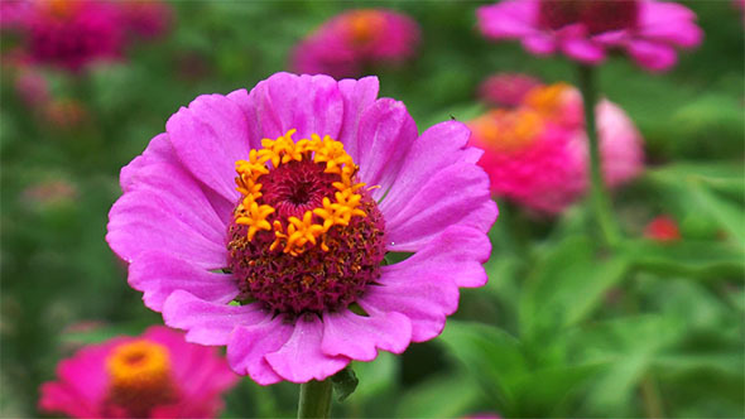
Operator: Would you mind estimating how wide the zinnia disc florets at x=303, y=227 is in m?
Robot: 0.025
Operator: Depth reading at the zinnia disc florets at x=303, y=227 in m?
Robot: 0.219
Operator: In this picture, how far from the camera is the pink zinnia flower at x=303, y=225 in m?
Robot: 0.219
